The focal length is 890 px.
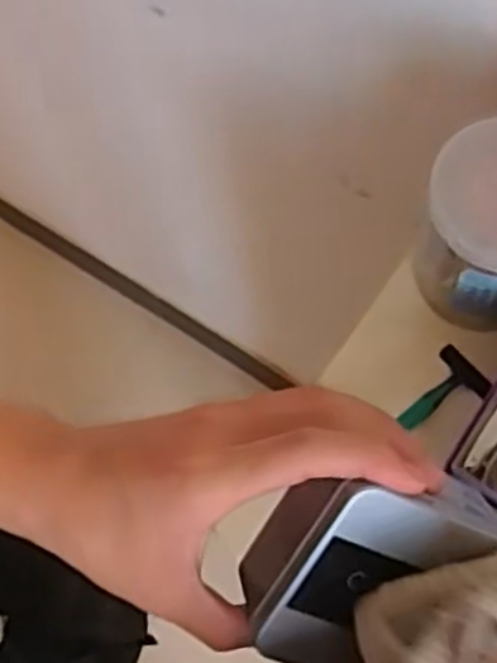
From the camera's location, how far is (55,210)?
1.591m

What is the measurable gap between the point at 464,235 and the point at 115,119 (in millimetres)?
947

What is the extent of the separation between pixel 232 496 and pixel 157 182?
1.172 metres

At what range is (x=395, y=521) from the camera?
0.328 meters

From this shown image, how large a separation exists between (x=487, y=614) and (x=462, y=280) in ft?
0.754

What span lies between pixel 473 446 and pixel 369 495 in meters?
0.209

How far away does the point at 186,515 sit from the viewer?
1.075 feet

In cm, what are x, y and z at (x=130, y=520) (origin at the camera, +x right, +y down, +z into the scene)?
(-4.4, 7.2, 33.6)

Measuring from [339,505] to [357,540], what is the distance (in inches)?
0.66

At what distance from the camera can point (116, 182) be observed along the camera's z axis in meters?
1.472

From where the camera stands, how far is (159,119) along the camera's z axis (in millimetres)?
1320

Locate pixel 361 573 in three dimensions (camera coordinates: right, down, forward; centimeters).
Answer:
(4.3, 9.2, 33.3)

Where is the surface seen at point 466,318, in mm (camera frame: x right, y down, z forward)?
(132, -7, 536)

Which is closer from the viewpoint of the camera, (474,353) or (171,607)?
(171,607)

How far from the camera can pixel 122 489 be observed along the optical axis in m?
0.336

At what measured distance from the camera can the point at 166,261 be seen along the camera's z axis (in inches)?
62.94

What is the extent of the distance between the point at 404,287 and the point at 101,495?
0.890 feet

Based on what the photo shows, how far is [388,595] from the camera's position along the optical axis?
0.325 metres

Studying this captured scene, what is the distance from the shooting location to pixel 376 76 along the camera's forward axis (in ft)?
2.326
